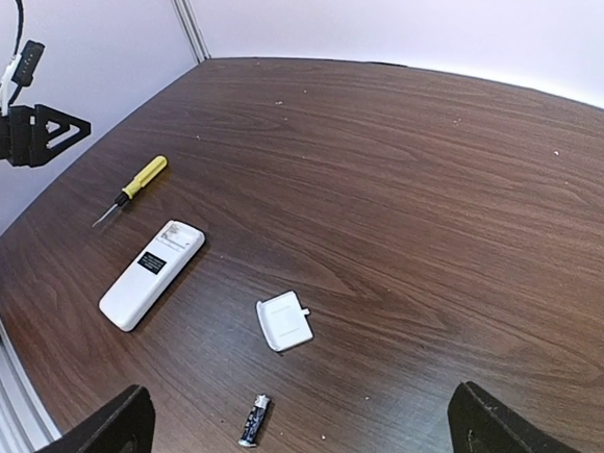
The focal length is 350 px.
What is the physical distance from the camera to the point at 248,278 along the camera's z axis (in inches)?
12.92

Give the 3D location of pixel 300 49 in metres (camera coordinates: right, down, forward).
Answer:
(-0.002, -0.379, 0.694)

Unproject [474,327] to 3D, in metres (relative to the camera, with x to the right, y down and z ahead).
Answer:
(0.136, 0.080, 0.249)

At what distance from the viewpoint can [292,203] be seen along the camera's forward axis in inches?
15.13

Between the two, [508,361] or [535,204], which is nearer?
[508,361]

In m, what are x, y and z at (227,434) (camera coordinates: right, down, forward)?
(-0.056, 0.158, 0.233)

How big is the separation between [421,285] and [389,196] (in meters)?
0.111

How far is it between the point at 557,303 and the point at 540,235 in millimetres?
73

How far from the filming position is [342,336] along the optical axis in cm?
27.1

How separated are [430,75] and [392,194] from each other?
0.960ft

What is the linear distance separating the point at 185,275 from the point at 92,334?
12.6 centimetres

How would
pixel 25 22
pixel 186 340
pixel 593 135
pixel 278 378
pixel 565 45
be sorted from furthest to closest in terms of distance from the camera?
pixel 25 22, pixel 565 45, pixel 593 135, pixel 186 340, pixel 278 378

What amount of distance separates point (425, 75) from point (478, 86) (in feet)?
0.303

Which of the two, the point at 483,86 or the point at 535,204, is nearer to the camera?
the point at 535,204

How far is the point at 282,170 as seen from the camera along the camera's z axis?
1.397 ft

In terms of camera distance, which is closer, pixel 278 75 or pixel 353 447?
pixel 353 447

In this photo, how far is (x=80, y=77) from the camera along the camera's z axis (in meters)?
0.606

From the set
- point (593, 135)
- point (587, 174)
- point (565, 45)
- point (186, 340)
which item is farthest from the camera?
point (565, 45)

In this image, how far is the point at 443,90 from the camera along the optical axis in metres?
0.483

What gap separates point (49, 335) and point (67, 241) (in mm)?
160

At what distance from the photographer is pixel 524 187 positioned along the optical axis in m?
0.328

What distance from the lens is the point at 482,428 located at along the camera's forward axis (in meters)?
0.073

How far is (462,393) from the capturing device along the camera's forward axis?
0.087m
